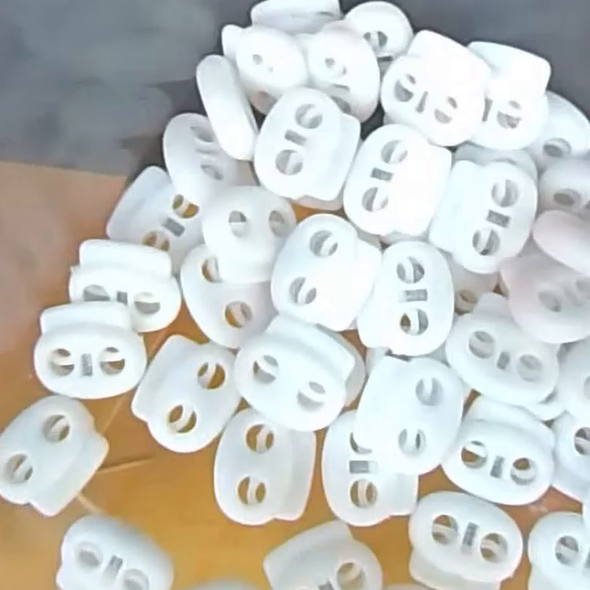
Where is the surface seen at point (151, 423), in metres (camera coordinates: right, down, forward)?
(-0.028, 0.025, 0.137)

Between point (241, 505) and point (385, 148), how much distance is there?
7.5cm

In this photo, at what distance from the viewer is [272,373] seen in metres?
0.134

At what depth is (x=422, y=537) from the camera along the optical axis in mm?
135

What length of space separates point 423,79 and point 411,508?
8.5cm

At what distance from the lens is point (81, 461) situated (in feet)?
0.443

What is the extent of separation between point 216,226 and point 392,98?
4.6cm

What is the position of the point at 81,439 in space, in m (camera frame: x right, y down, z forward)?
(-0.041, 0.028, 0.136)

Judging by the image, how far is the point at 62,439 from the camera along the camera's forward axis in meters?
0.136

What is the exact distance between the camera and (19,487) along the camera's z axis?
134mm

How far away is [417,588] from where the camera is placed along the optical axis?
134 mm

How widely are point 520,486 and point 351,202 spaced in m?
0.065

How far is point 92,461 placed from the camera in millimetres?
136

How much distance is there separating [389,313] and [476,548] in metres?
0.048

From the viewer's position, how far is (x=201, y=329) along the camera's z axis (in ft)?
0.465

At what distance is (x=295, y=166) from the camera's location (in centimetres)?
14.0

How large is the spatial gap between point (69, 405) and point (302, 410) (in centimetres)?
4.7

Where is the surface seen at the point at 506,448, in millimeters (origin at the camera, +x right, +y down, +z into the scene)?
(42, 30, 138)
